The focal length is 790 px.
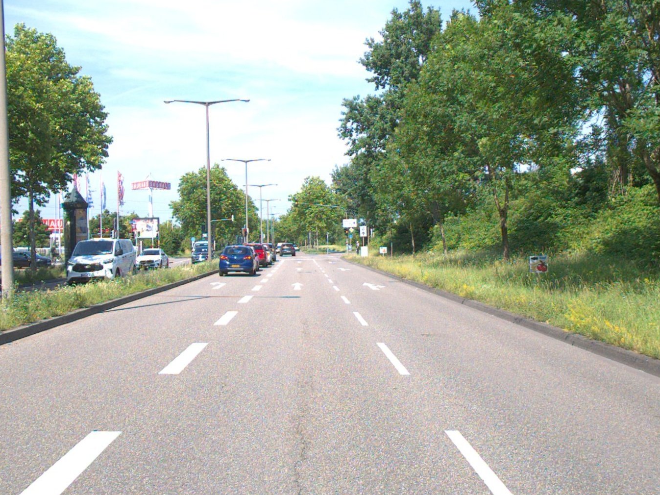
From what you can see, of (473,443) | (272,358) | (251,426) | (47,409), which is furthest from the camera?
(272,358)

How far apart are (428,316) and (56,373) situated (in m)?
9.59

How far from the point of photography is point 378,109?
6718 centimetres

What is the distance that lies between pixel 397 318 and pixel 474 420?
9.74 m

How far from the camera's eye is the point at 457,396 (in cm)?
826

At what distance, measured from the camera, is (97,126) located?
144ft

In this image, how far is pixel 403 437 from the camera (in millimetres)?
6462

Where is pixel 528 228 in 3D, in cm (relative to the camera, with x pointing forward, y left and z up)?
(3908, -977, 89)

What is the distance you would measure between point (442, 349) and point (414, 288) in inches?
654

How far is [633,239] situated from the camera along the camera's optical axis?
26040 mm

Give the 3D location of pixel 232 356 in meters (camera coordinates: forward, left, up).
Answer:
(11.23, 1.38, -1.47)

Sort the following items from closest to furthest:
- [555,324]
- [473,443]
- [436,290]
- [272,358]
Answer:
[473,443]
[272,358]
[555,324]
[436,290]

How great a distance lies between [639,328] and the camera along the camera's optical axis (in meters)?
11.4

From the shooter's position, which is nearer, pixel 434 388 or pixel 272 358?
pixel 434 388

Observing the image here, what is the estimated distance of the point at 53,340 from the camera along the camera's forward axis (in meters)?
12.8

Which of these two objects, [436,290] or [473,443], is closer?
[473,443]

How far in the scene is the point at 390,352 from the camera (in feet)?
38.4

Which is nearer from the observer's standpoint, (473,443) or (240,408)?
(473,443)

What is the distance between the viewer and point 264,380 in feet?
30.4

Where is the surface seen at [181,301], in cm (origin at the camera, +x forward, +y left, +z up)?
(2186, 413, -143)

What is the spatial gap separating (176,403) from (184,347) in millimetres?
4351

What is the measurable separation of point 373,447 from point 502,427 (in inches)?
55.0

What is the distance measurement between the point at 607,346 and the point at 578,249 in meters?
22.4
